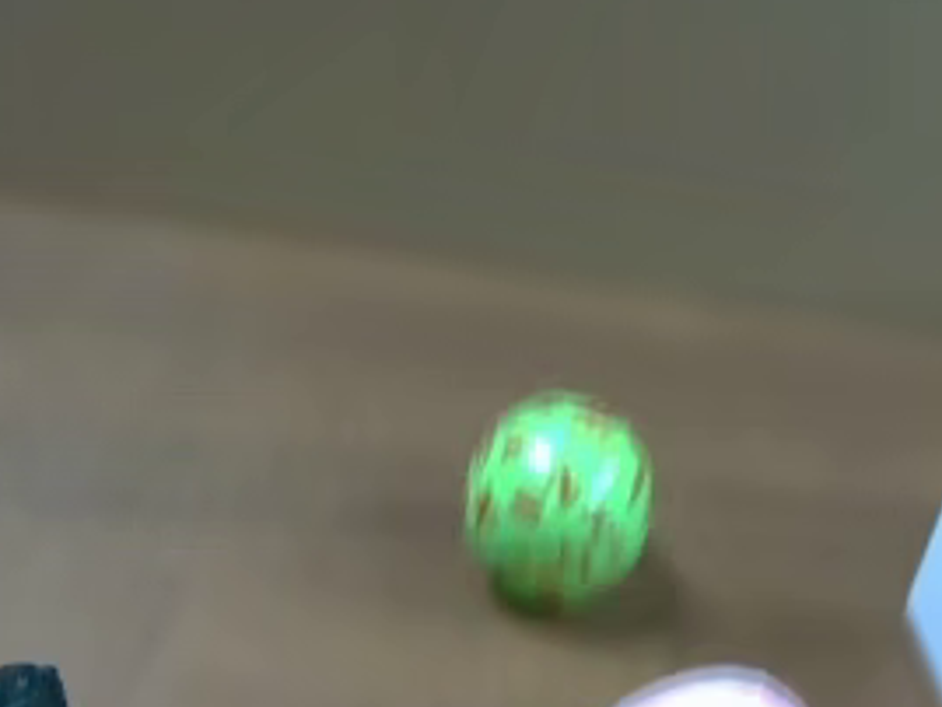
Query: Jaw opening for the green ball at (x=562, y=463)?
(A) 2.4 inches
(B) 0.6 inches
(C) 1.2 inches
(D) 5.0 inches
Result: (A)
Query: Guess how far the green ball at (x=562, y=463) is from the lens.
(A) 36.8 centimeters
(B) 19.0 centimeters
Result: (A)
